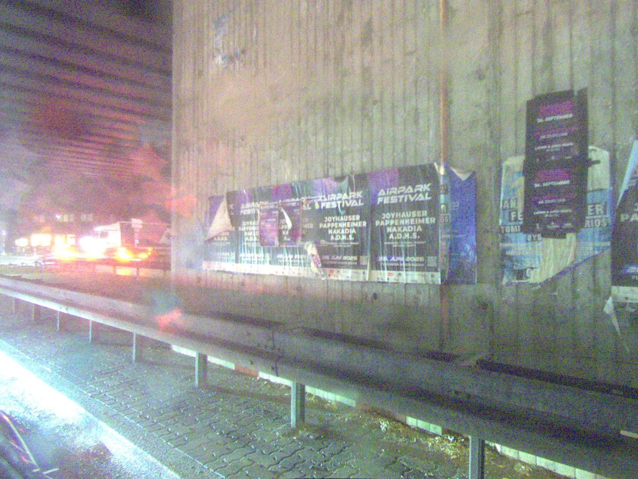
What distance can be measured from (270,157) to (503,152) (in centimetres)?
218

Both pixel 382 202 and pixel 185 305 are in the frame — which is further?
pixel 185 305

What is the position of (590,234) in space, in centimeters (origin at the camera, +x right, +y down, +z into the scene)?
(150, -3, 215)

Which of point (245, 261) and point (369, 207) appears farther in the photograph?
point (245, 261)

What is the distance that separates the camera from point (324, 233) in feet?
11.2

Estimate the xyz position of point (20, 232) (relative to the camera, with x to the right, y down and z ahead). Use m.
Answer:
(-36.88, -0.79, 50.65)

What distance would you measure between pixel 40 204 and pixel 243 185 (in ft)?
227

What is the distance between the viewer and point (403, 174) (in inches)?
114

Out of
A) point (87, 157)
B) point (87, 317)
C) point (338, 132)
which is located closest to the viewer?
point (338, 132)

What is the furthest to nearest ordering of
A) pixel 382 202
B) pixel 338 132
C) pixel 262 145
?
pixel 262 145 → pixel 338 132 → pixel 382 202

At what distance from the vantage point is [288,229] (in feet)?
12.0

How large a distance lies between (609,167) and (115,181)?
78.5 ft

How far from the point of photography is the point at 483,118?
2.60m

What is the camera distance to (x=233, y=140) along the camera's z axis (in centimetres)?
425

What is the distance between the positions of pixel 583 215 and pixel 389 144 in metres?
1.38

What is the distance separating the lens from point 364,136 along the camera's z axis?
3161 millimetres

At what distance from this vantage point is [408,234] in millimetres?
2871

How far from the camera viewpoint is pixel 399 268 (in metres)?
2.92

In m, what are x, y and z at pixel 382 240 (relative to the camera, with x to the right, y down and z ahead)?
(0.49, 0.01, 2.99)

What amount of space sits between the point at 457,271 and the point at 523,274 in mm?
412

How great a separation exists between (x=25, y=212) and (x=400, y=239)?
73.4 m

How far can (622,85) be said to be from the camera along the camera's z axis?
6.75 feet

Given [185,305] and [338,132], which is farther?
[185,305]
